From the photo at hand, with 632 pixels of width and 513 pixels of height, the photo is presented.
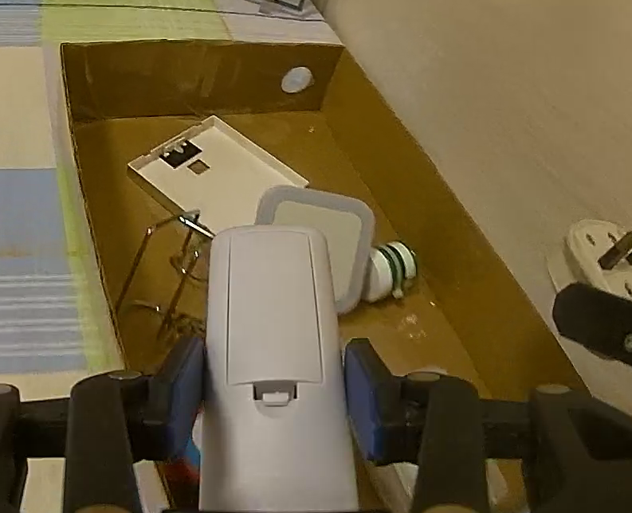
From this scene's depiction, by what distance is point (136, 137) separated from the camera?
0.393m

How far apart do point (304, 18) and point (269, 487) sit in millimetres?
548

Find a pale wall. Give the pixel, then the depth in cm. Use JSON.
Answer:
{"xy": [612, 58], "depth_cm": 32.5}

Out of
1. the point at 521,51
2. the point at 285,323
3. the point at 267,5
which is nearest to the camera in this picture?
the point at 285,323

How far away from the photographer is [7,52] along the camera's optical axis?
1.361 feet

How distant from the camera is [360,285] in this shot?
33.2 centimetres

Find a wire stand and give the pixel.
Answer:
[166,274]

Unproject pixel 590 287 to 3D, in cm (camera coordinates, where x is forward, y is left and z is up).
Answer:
(18.3, -9.1, -1.2)

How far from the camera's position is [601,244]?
197 millimetres

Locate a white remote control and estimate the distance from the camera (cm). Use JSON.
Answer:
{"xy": [273, 337], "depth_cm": 15.4}

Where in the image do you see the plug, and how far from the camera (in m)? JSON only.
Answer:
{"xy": [623, 270], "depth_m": 0.195}

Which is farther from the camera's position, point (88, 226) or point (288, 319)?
point (88, 226)

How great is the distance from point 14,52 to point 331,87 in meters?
0.261

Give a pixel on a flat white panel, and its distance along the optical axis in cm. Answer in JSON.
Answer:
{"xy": [213, 170], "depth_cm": 39.7}

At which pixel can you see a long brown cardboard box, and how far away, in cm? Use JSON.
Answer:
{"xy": [420, 177], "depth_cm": 38.2}

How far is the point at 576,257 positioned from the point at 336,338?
93mm

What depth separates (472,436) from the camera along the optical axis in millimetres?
84

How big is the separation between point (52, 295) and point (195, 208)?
110 millimetres

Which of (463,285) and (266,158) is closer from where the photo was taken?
(463,285)

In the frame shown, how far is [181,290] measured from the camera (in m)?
0.328

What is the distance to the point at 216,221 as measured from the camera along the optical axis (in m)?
0.369

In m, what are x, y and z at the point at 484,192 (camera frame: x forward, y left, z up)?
(0.443, -0.130, 0.048)

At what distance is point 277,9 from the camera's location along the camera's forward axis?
577mm
